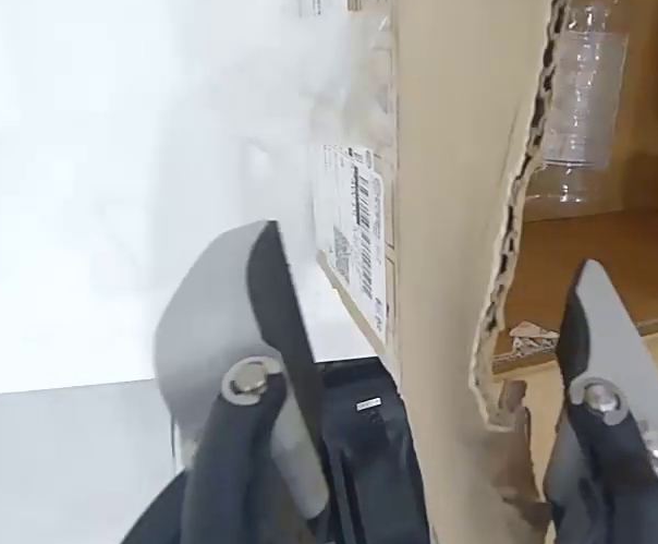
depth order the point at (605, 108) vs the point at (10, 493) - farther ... The point at (10, 493)
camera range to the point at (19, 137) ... 0.295 meters
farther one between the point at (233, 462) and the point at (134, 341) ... The point at (134, 341)
